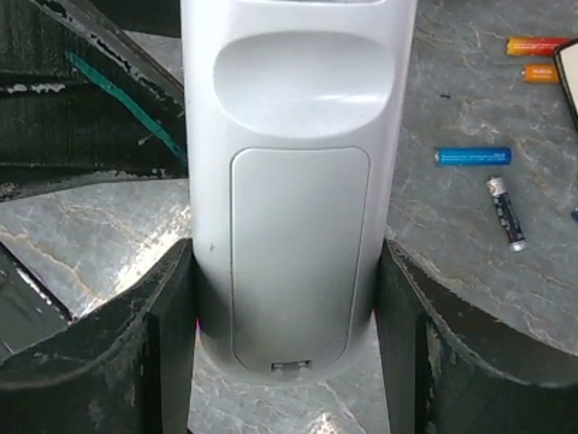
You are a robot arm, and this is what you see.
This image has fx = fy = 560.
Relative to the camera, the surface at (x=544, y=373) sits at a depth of 6.5 centimetres.
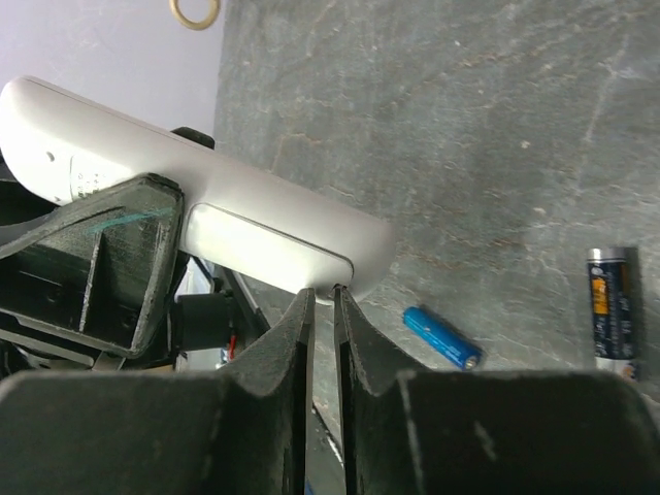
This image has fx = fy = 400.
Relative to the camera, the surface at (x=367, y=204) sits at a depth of 24.4 centimetres.
